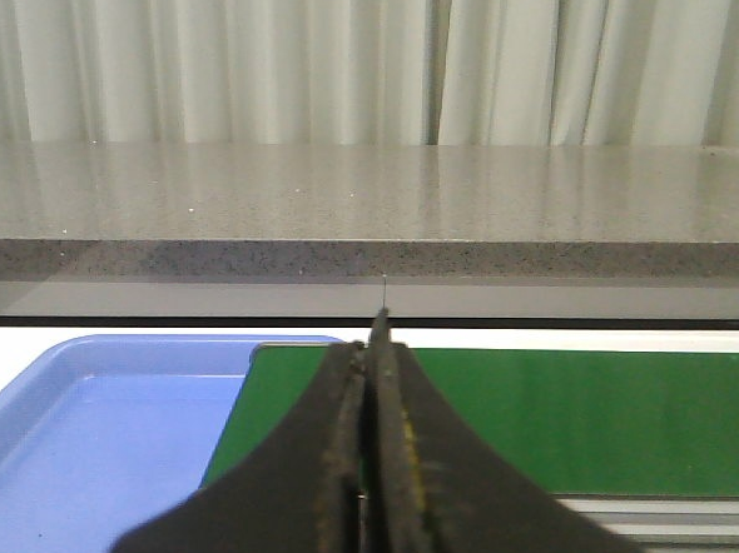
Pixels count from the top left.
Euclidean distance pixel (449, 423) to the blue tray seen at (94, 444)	0.43 metres
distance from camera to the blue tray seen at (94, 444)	0.45 metres
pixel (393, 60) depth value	1.11 metres
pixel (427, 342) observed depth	0.61 metres
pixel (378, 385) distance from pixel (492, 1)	1.13 metres
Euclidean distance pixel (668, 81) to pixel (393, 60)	0.51 metres
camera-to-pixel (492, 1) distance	1.08 metres
